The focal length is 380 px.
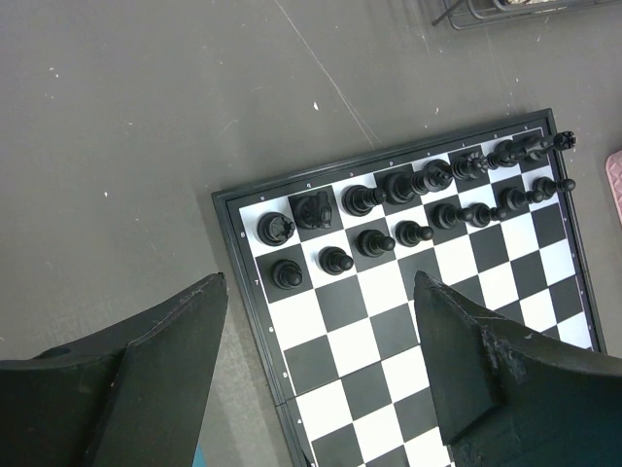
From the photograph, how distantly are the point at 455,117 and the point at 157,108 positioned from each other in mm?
250

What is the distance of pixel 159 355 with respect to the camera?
8.9 centimetres

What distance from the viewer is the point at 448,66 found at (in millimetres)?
341

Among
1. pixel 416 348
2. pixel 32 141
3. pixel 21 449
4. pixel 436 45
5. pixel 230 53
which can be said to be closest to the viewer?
pixel 21 449

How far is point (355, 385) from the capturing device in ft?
0.950

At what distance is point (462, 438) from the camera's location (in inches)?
3.81

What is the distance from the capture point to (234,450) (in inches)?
11.16

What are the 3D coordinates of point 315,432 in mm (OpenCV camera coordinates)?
(0, 147, 280)

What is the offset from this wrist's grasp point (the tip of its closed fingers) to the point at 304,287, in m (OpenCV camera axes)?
(-0.009, 0.020, 0.130)

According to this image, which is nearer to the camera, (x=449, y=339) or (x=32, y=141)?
(x=449, y=339)

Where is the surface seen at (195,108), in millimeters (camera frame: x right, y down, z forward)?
(-88, -92, 277)

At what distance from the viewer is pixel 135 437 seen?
3.06 inches

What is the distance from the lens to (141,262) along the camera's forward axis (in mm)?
266

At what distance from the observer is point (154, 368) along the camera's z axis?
0.281ft

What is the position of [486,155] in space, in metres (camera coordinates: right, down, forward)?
(0.146, -0.068, 0.324)

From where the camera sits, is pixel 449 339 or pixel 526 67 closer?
pixel 449 339

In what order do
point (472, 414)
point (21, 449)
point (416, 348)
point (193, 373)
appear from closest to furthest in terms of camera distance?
point (21, 449) → point (472, 414) → point (193, 373) → point (416, 348)

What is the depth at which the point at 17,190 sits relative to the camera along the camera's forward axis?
0.244m

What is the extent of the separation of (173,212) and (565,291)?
0.351 meters

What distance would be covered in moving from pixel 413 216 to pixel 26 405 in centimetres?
28.1

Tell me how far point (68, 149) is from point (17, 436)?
9.88 inches

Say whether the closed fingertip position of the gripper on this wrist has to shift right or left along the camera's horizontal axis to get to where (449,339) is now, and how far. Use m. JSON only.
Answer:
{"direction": "right", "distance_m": 0.036}

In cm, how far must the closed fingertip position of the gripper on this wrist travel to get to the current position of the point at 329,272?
12.8

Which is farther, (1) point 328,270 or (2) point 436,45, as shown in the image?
(2) point 436,45

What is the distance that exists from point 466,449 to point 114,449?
8.1cm

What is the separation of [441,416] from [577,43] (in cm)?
43.7

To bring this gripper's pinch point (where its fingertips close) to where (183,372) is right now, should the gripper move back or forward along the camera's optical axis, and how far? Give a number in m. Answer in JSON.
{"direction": "back", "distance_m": 0.046}
